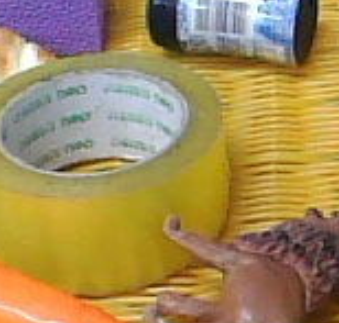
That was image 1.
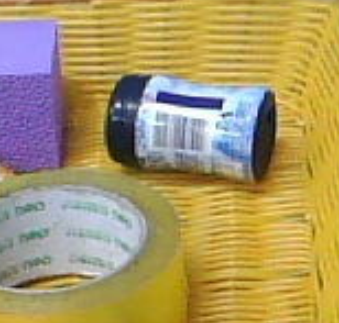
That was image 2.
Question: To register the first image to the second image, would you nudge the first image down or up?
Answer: Down

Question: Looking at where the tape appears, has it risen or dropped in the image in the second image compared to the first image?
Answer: Dropped

